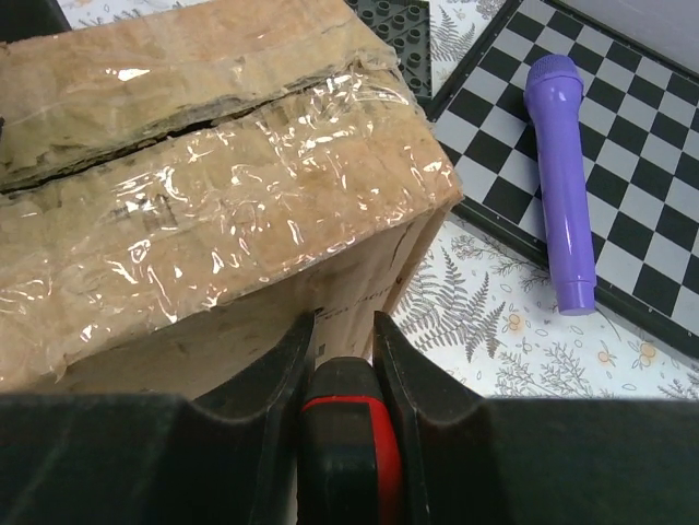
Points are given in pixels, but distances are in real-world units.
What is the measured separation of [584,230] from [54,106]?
33.4cm

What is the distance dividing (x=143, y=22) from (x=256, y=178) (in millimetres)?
67

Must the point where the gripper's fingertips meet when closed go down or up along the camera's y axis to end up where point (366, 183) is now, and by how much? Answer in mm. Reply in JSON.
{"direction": "up", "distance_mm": 43}

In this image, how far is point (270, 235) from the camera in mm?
113

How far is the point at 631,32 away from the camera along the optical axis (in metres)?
0.48

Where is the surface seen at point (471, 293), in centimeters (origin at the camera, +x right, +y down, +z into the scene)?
(9.9, 2.2, 35.2)

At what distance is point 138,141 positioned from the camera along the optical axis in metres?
0.12

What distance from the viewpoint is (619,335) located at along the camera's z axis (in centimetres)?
35.4

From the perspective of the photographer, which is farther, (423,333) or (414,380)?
(423,333)

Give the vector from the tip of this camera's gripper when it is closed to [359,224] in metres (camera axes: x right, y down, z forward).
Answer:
(0.004, -0.031, -0.031)

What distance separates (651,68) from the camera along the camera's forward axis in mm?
456

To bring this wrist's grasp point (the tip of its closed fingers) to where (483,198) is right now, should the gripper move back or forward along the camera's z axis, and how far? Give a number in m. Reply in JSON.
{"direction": "forward", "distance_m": 0.214}

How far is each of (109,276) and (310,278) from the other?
0.05 meters

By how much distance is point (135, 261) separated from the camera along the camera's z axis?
10.3 centimetres

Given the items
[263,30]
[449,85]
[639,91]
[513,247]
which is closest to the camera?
[263,30]

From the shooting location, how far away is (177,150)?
0.12 m

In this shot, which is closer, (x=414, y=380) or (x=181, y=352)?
(x=414, y=380)

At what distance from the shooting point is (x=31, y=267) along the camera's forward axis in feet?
0.33

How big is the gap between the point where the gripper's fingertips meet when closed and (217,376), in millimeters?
49

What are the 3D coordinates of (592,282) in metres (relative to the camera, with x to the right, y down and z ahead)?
(0.178, 0.011, 0.313)

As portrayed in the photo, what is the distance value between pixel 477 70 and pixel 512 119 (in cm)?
6.4

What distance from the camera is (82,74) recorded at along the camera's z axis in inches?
4.76

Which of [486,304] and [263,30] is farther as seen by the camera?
[486,304]

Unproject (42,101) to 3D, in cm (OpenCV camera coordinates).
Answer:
(-8.5, -4.6, 11.6)

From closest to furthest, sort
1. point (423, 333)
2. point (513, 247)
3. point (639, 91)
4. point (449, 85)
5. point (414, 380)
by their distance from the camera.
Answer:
point (414, 380) → point (423, 333) → point (513, 247) → point (449, 85) → point (639, 91)

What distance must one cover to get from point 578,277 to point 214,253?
28.8 centimetres
